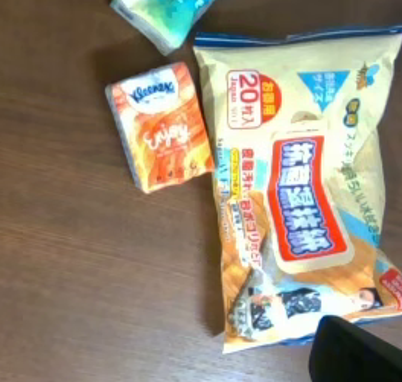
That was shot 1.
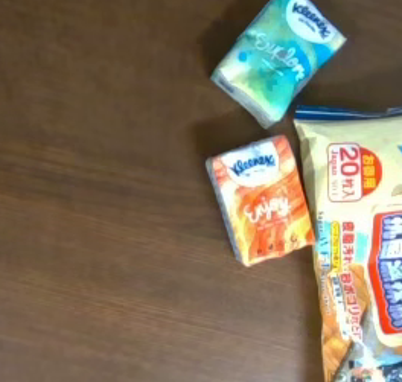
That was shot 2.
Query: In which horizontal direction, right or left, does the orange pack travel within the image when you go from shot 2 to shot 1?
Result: left
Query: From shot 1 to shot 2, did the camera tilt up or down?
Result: up
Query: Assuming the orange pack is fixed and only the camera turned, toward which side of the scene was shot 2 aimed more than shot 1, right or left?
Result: left
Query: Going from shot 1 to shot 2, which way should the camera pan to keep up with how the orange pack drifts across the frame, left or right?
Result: right
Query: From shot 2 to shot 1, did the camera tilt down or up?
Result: down
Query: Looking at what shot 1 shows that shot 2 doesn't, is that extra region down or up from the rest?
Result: down
